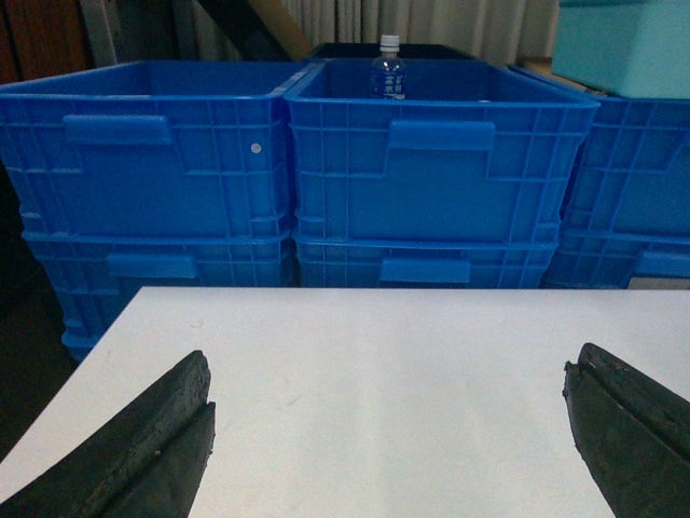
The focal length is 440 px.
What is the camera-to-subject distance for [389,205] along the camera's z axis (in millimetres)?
486

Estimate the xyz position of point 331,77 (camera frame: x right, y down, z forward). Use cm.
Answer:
(-4.3, -35.1, 79.7)

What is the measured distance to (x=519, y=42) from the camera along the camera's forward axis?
1742 millimetres

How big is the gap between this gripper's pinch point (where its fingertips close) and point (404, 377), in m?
0.307

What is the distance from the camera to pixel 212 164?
1.501 feet

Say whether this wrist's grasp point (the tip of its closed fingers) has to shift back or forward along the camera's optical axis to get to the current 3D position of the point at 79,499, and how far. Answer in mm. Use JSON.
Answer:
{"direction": "back", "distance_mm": 35}

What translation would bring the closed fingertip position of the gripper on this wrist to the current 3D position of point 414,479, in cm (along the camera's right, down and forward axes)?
(3.3, 12.6, 20.6)

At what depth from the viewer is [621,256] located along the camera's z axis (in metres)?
0.545

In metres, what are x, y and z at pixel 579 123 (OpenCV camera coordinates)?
(0.226, -0.147, 0.438)

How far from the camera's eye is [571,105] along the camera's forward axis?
430 mm

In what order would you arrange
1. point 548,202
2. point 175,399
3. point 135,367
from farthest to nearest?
1. point 548,202
2. point 135,367
3. point 175,399

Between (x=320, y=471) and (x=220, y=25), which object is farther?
(x=220, y=25)

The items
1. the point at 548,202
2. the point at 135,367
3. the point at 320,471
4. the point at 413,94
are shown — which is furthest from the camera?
the point at 413,94

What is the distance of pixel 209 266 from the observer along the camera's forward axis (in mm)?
518

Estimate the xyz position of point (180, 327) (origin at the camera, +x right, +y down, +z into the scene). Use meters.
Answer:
(-0.181, 0.061, 0.452)

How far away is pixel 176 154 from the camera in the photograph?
45.1 cm

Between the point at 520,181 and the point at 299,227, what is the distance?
0.815 feet

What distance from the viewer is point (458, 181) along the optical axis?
468mm

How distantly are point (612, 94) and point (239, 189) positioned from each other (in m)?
0.418

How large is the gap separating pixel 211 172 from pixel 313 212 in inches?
4.54

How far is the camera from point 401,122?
425 millimetres

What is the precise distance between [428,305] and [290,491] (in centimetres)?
25.5

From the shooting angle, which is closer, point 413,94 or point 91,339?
point 91,339

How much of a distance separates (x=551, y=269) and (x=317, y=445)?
1.302 feet

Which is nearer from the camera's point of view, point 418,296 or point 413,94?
point 418,296

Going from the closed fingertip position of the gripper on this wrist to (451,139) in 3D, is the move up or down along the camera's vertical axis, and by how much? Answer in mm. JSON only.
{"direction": "up", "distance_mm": 150}

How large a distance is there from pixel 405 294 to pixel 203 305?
230 millimetres
